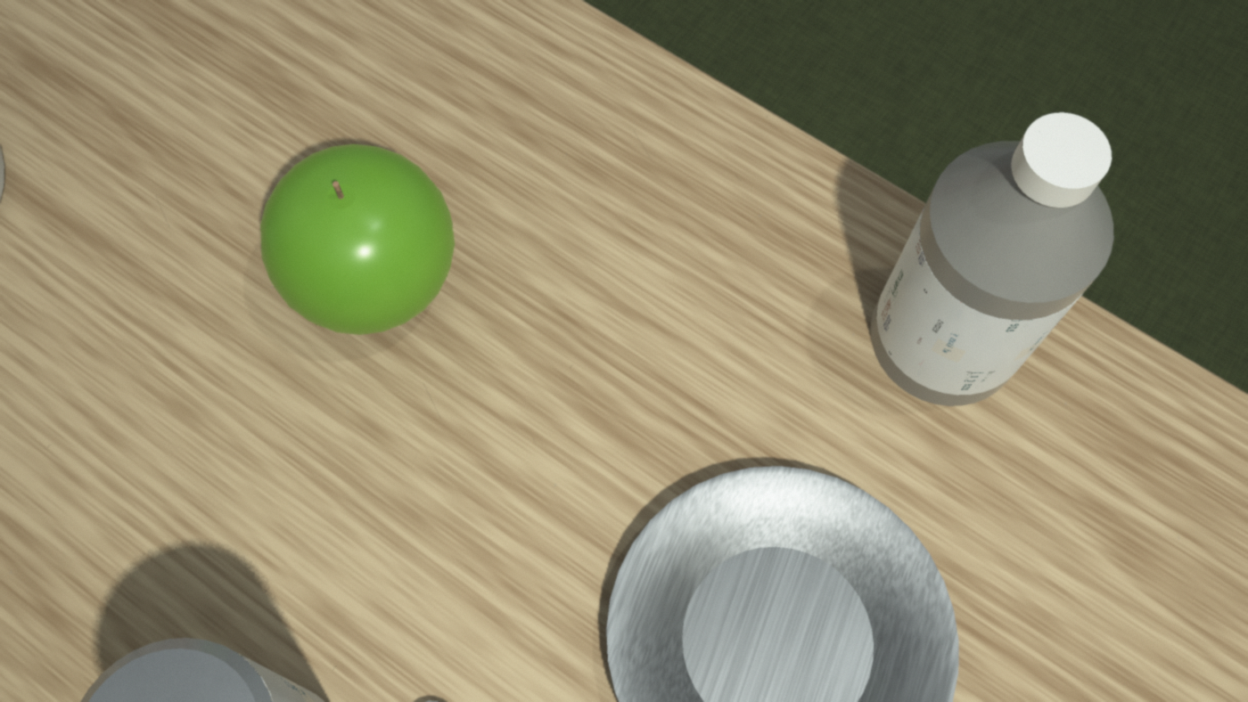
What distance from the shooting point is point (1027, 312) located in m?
0.453

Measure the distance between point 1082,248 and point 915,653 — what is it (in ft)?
0.581

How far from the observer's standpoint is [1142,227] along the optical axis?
1.642 meters

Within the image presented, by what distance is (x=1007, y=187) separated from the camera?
430 millimetres

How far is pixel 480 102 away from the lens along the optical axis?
0.609 meters

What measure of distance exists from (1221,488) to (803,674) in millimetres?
207

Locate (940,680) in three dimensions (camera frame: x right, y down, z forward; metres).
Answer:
(0.127, 0.132, 0.487)

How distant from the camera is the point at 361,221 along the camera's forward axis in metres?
0.497

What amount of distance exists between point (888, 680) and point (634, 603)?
0.356ft

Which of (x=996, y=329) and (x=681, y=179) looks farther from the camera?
(x=681, y=179)

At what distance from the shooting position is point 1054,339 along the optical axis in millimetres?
563

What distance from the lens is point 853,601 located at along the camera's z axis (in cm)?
51.2

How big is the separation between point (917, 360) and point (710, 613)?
14.0 cm

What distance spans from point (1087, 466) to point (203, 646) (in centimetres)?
37.6

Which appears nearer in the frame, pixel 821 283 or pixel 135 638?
pixel 135 638

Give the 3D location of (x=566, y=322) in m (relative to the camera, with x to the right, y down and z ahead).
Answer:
(-0.027, -0.013, 0.563)

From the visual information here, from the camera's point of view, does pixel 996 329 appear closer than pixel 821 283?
Yes

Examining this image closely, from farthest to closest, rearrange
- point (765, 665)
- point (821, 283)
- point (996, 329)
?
point (821, 283) → point (765, 665) → point (996, 329)

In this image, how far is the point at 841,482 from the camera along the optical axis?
51.6 cm

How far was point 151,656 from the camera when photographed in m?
0.385

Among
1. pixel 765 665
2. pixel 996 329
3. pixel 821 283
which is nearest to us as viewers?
pixel 996 329

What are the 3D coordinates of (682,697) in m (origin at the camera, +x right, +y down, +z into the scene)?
(0.024, 0.141, 0.492)

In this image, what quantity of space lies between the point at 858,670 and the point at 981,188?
0.203 m
